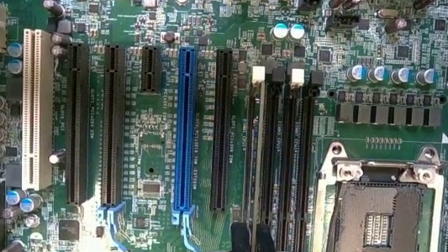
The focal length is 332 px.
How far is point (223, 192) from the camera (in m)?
0.189
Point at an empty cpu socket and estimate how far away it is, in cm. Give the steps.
Pixel: (376, 217)
Endpoints: (326, 204), (439, 213)
Size in pixels = √((439 − 326)² + (213 − 204)²) = 113 px
Real size ≈ 7.0 cm
Depth = focal length × real size ÷ size in pixels = 332 × 7.0 ÷ 113 = 20.6 cm
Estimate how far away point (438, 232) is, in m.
0.198
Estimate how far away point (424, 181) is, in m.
0.190
